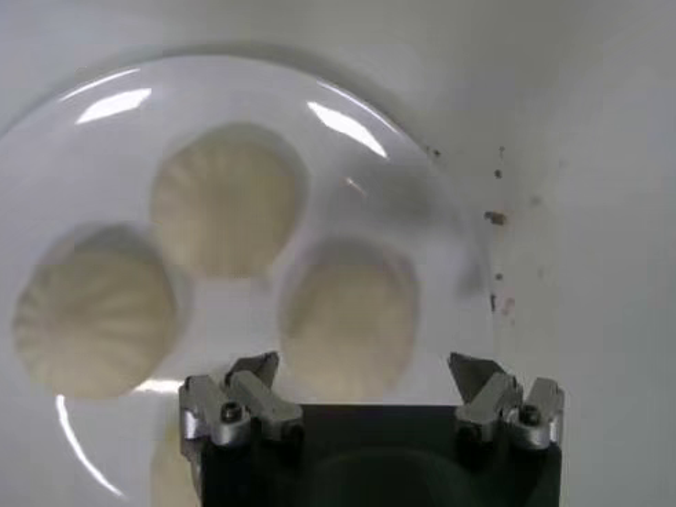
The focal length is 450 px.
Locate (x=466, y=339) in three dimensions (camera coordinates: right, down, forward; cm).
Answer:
(8.0, 5.4, 28.1)

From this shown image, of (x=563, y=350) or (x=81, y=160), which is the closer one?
(x=81, y=160)

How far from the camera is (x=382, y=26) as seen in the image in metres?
0.28

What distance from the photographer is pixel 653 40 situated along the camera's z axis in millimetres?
304

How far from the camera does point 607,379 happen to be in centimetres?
29.4

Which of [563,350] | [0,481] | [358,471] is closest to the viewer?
[358,471]

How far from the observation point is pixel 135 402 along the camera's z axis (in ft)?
0.84

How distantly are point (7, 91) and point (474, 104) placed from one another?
27.4 centimetres

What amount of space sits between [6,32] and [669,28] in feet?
1.38

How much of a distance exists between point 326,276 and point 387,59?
0.455ft

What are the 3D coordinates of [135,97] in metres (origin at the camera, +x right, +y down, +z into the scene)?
(-0.113, -0.087, 0.252)

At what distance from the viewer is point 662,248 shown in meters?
0.30

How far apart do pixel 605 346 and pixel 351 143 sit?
21.3 centimetres

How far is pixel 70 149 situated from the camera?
25.0 cm

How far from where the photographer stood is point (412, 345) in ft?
0.91

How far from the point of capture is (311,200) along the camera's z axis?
0.27 m

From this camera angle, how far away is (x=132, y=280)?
0.832 ft

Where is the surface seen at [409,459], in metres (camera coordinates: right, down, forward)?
(0.022, 0.063, 0.137)

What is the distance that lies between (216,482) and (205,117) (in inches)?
7.75

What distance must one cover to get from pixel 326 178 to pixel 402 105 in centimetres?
6.7

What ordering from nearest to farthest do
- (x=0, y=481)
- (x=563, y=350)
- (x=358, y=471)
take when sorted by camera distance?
1. (x=358, y=471)
2. (x=0, y=481)
3. (x=563, y=350)

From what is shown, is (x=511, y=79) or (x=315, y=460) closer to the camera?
(x=315, y=460)
